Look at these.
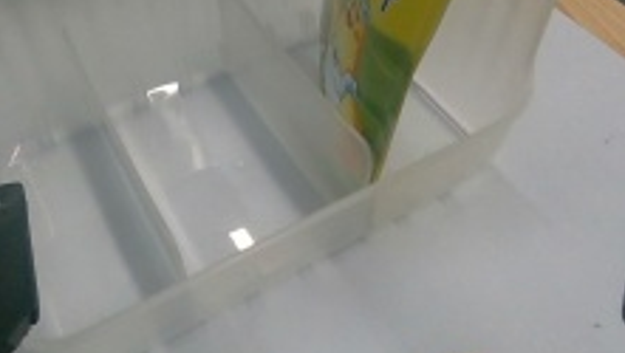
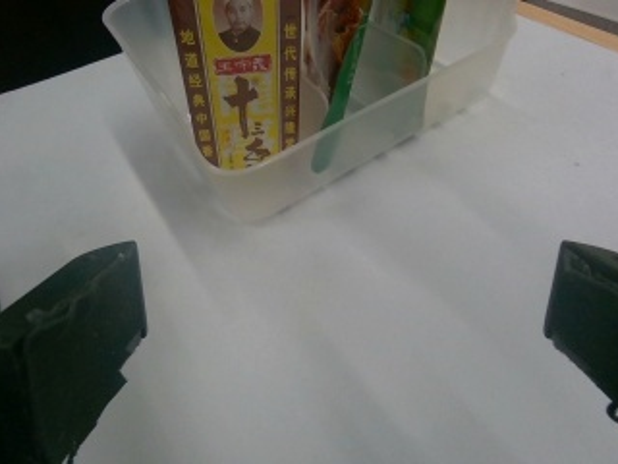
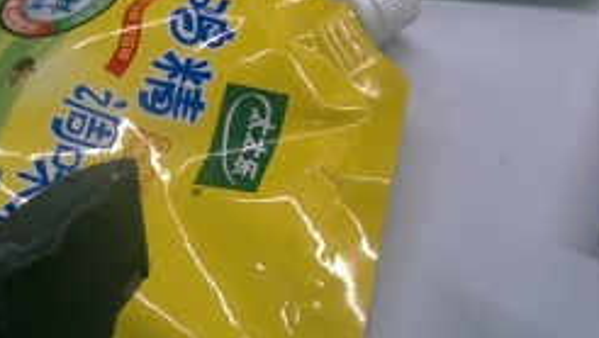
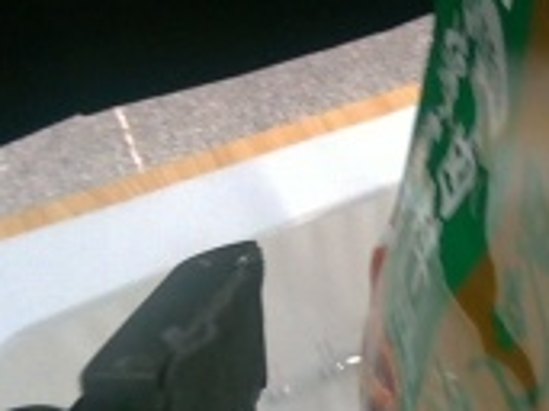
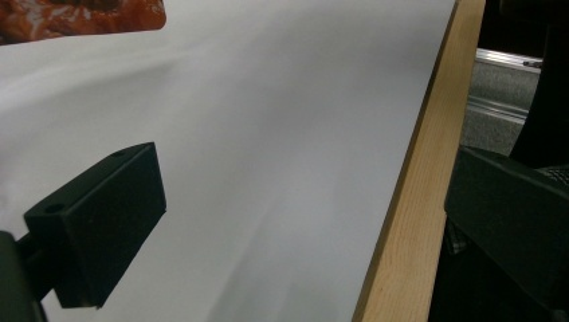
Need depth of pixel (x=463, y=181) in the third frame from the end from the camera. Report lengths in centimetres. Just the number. 15.5
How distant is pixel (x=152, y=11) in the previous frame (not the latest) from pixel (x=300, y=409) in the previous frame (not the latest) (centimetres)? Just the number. 105.0
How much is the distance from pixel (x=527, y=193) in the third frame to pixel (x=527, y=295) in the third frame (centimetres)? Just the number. 3.1
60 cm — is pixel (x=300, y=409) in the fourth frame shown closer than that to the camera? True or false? true
